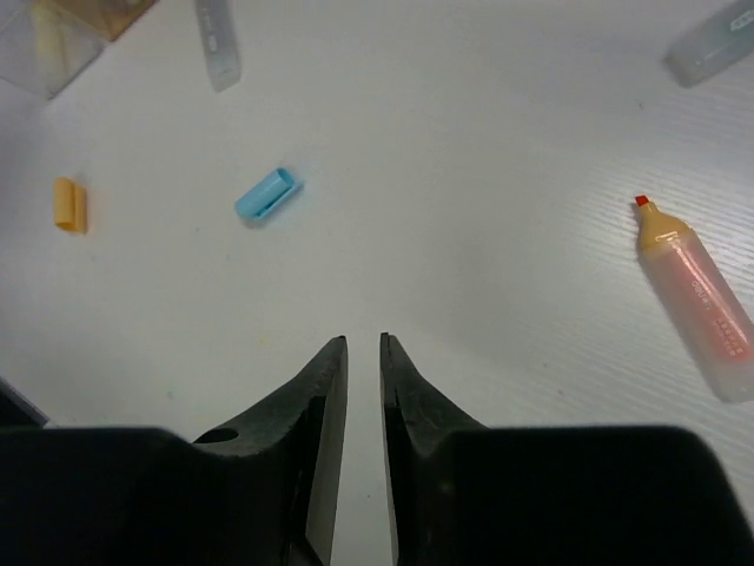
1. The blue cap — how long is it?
42 millimeters
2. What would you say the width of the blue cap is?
18 millimeters
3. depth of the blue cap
292 millimeters
